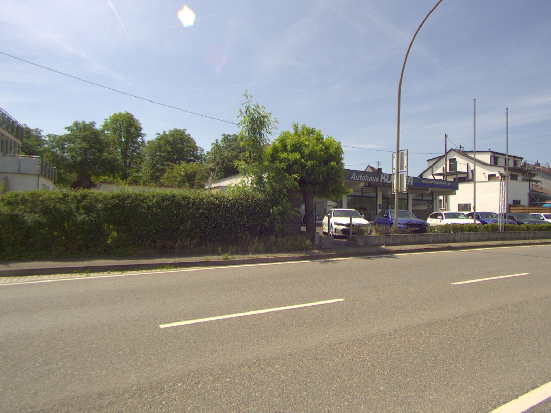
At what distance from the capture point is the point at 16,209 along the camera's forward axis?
8765mm

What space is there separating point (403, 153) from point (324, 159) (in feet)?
14.1

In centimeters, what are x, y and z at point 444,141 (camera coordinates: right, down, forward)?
(2152, -797, 4282)

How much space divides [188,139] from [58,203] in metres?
37.7

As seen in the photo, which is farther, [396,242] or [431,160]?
[431,160]

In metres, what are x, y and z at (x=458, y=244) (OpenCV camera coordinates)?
(7.60, 1.54, 13.91)

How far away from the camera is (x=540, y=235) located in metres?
19.0

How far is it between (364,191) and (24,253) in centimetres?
2789

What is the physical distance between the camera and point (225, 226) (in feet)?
35.3

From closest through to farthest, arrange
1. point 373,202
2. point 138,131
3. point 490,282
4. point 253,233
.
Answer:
point 490,282, point 253,233, point 373,202, point 138,131

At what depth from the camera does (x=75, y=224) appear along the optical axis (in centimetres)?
924

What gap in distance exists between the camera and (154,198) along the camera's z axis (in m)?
9.83

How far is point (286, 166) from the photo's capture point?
12.4 m

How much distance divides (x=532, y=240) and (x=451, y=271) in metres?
12.0

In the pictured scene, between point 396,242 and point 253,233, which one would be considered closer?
point 253,233

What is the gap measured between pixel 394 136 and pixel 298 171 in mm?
5614

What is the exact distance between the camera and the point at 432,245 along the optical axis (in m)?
13.1

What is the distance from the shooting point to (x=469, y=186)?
130 ft

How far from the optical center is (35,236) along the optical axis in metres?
8.84

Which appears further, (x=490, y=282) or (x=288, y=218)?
(x=288, y=218)

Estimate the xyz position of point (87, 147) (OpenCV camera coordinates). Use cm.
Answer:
(-2057, -623, 3780)

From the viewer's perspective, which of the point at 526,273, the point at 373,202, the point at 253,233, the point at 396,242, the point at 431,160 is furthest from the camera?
the point at 431,160

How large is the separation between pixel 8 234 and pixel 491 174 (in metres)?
43.2
